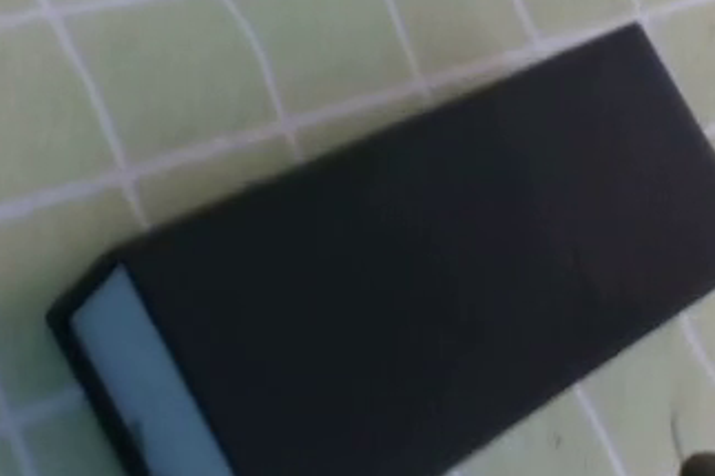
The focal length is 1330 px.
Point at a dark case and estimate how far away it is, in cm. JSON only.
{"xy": [361, 315], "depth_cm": 25.4}
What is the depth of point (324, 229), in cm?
26.0
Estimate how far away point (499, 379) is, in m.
0.264
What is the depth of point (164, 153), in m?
0.296
